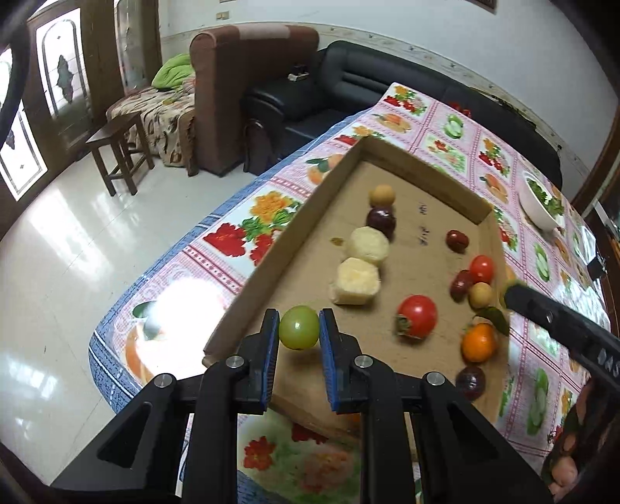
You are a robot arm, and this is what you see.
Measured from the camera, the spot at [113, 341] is 13 cm away.
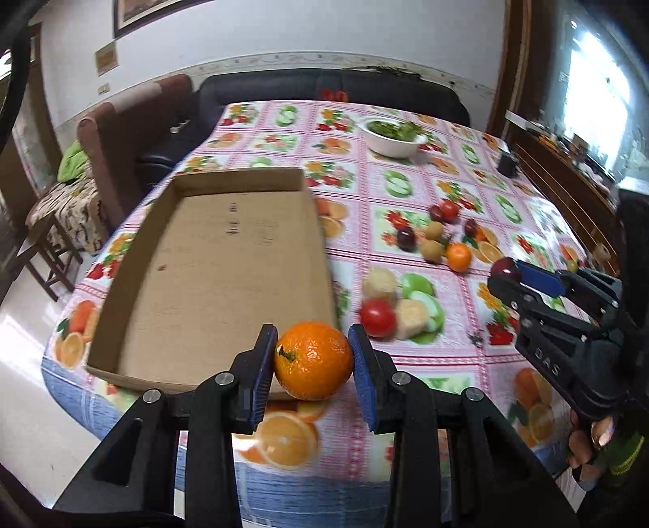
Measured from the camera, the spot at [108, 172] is 91 cm away.
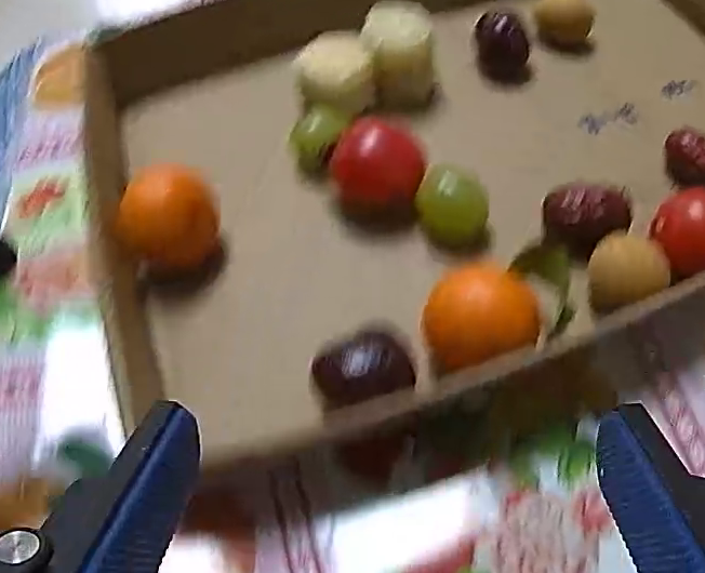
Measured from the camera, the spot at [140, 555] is 9 cm away.
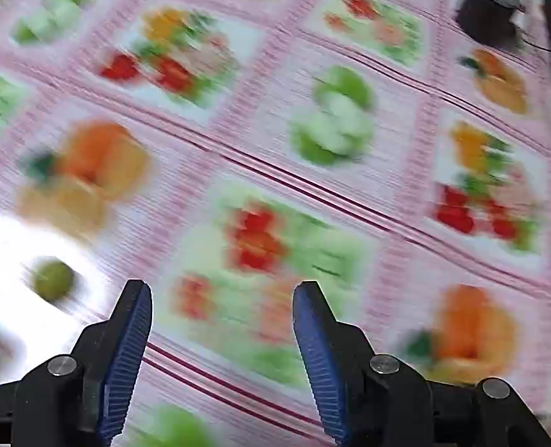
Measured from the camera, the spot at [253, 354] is 19 cm away.
